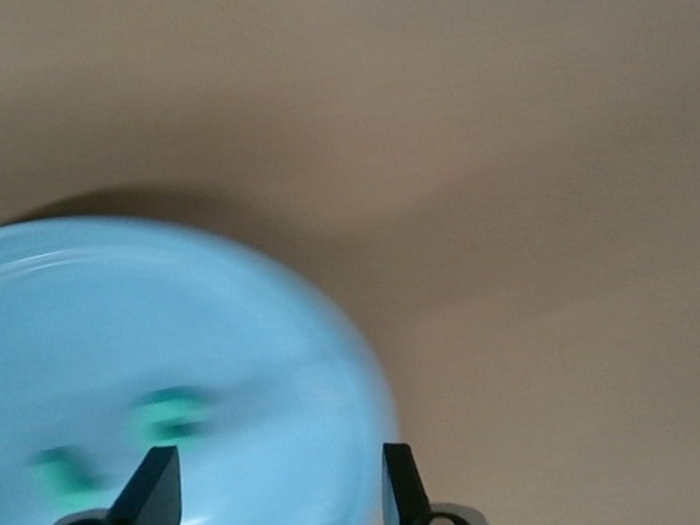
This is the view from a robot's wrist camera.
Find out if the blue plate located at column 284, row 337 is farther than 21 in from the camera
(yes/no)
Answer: No.
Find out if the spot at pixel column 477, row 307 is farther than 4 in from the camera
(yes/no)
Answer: Yes.
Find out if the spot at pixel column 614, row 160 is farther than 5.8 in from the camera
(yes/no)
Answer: Yes.
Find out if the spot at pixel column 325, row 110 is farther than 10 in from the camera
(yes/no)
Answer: No.
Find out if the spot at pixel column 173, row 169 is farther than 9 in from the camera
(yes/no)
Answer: No.
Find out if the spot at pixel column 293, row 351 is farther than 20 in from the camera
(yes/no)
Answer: No.
